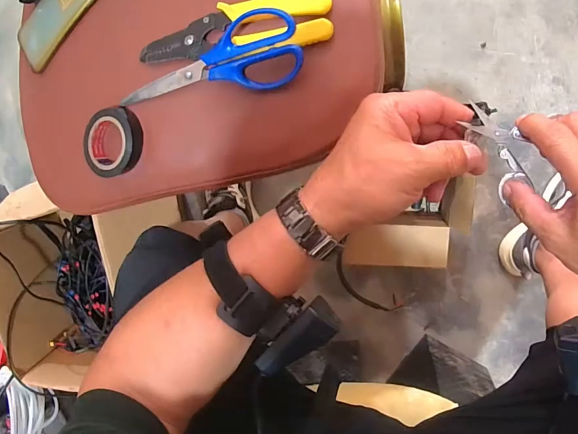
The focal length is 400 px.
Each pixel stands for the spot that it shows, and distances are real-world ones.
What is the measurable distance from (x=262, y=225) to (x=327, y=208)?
0.046 meters

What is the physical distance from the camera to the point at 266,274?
0.265m

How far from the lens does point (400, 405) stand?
543 mm

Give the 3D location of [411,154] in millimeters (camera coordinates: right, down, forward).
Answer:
(75, -39, 240)

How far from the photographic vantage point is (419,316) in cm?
77.8

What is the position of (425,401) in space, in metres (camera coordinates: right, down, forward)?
(0.199, 0.287, 0.552)

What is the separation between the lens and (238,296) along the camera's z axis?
10.44 inches

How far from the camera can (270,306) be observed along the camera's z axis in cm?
27.3

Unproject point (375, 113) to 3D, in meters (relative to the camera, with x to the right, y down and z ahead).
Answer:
(0.054, -0.067, 0.251)

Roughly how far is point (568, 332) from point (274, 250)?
22.8cm

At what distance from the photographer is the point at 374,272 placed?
0.790 meters

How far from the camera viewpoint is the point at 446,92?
0.688 metres

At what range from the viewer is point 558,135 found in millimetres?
206

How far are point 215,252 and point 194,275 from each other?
2.2cm

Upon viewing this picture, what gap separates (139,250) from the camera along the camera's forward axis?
0.386m

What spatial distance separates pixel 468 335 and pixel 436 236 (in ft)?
0.916
